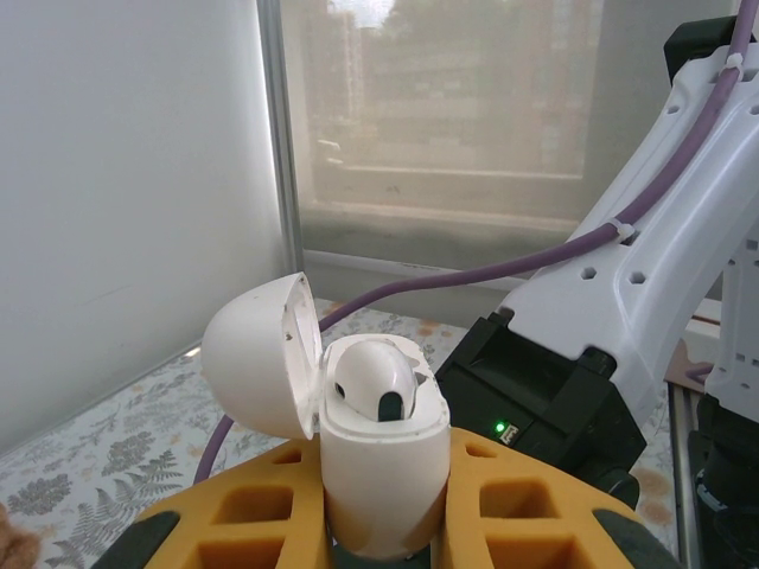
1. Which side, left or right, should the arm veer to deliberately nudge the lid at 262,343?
Left
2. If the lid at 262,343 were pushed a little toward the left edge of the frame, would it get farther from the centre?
Yes
